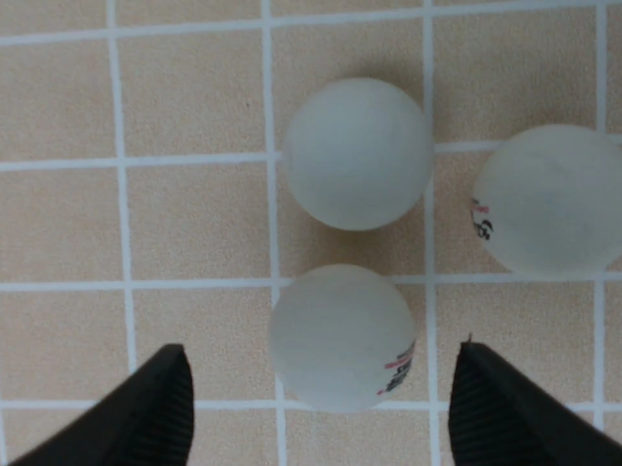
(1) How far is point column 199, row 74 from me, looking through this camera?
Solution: 180 mm.
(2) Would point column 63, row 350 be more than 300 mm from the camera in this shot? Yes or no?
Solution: No.
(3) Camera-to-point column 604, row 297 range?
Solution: 171 mm.
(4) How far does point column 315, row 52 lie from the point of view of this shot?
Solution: 176 mm.
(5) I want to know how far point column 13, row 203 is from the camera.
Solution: 189 mm.
